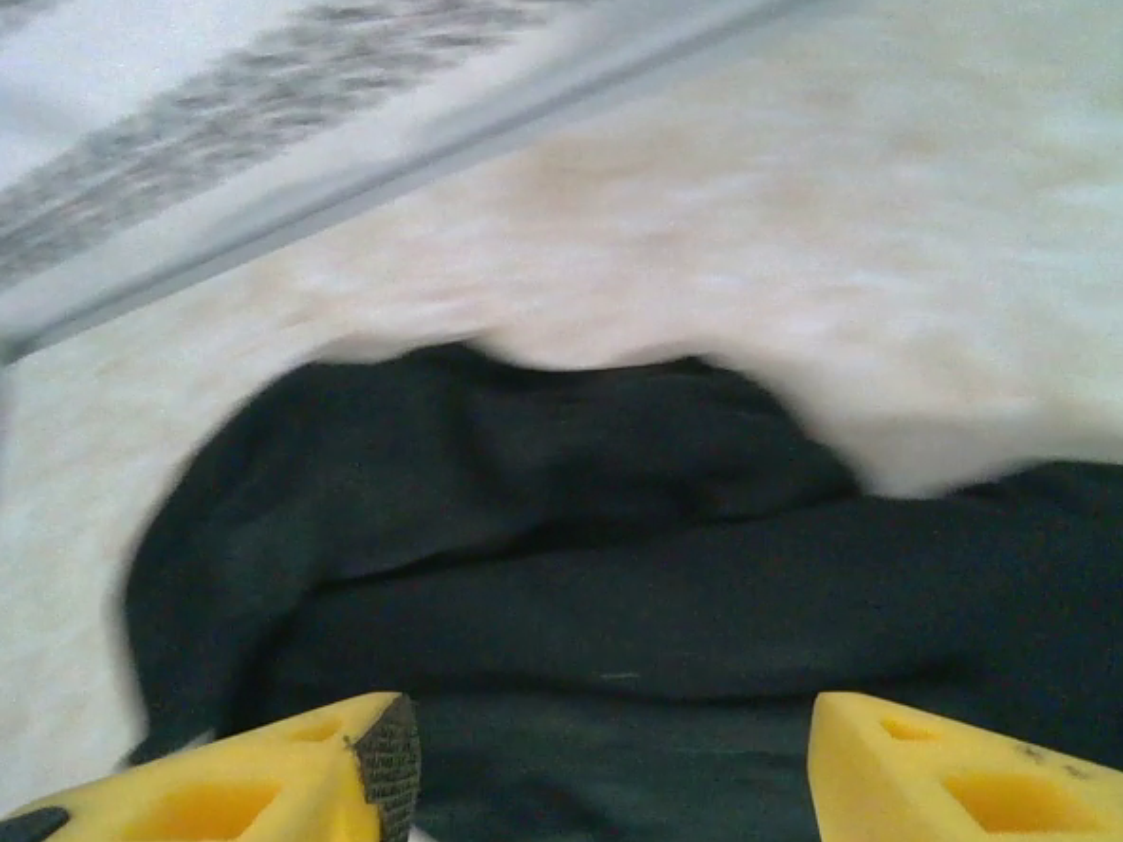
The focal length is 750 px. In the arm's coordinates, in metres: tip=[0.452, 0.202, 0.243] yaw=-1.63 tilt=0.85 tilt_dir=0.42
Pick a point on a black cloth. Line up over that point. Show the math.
Black cloth: at (613, 571)
Where the gripper would land: (881, 682)
Error right in the picture ≈ -0.099 m
Error up in the picture ≈ 0.045 m
Picture right, in the arm's axes = (cos(yaw), sin(yaw)) = (cos(-1.63), sin(-1.63)) = (-0.059, -0.998)
Picture up, in the arm's axes = (-sin(yaw), cos(yaw)) = (0.998, -0.059)
Move = error right × picture right + error up × picture up = -0.099 × (-0.059, -0.998) + 0.045 × (0.998, -0.059) = (0.051, 0.096) m
New position = tip + move = (0.452, 0.202) + (0.051, 0.096) = (0.503, 0.298) m
Distance to move = √(0.051² + 0.096²) = 0.109 m
Lined up to begin with (within 0.02 m)? 0.109 ≥ 0.02, so no
